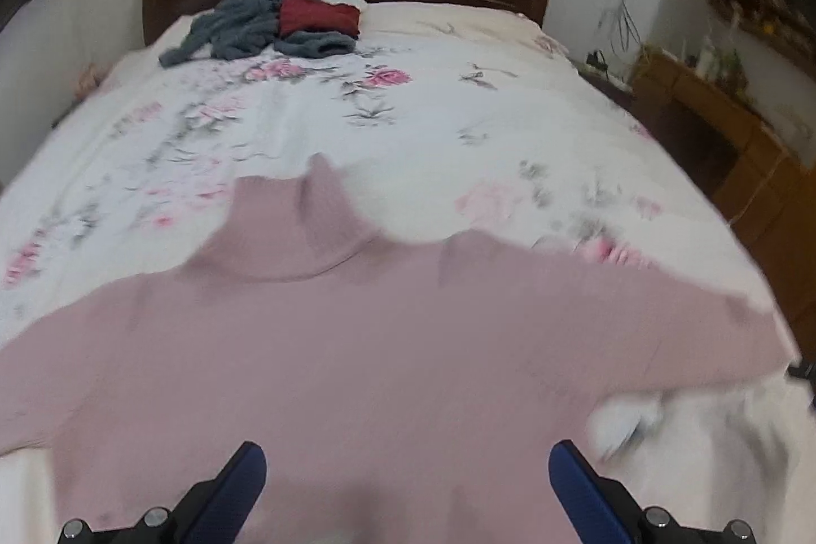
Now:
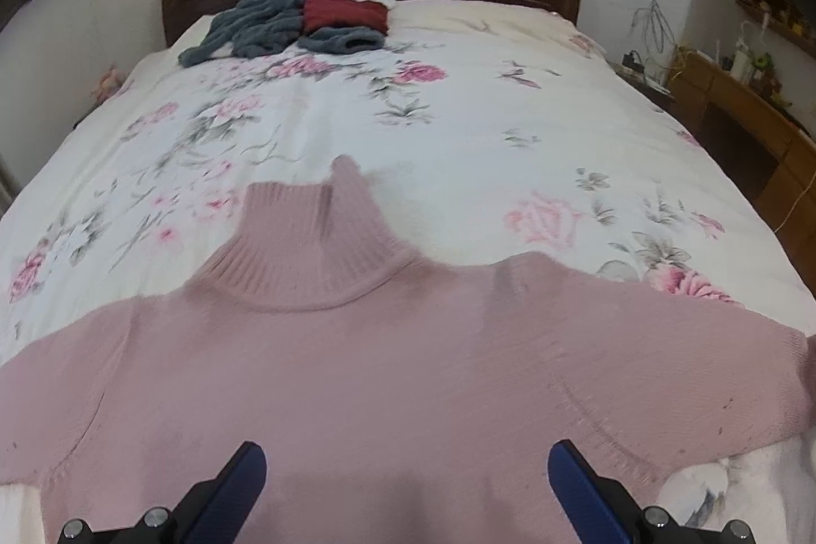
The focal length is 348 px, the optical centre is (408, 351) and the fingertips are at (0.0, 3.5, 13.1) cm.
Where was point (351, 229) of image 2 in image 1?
[325, 214]
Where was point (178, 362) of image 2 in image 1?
[179, 325]
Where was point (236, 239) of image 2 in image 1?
[226, 225]
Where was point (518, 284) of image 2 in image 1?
[462, 256]
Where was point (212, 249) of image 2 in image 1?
[206, 233]
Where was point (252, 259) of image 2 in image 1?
[241, 240]
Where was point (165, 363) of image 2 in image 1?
[168, 328]
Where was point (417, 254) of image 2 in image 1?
[380, 232]
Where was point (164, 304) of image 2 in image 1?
[165, 279]
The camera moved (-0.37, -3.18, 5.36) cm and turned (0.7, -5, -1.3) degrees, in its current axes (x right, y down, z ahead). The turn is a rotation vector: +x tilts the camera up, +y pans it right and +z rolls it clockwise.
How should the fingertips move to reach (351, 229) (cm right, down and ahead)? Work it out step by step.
Same point in image 1: (325, 214)
Lens distortion: small
Corrected for the turn = (325, 214) rotated by (-0.7, 5, 1.3) degrees = (360, 220)
Shift in x = 360 - 351 = 9 px, too small to triangulate
Depth by eye ~ 25.1 cm
Right of the camera ~ -4.3 cm
Down from the camera ~ -9.3 cm
Offset = (right, down, depth) - fingertips = (-4.3, -9.3, 25.1) - (0.0, 3.5, 13.1) = (-4.3, -12.8, 12.0) cm
Would closing now pinch that exact spot? no
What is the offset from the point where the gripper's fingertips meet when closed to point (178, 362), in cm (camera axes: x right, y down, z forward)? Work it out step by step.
Same point in image 1: (179, 325)
Lens distortion: too large to triangulate
Depth by eye ~ 21.5 cm
Right of the camera ~ -16.9 cm
Down from the camera ~ 0.8 cm
Offset = (right, down, depth) - fingertips = (-16.9, 0.8, 21.5) - (0.0, 3.5, 13.1) = (-16.9, -2.7, 8.4) cm
Would closing now pinch that exact spot? no
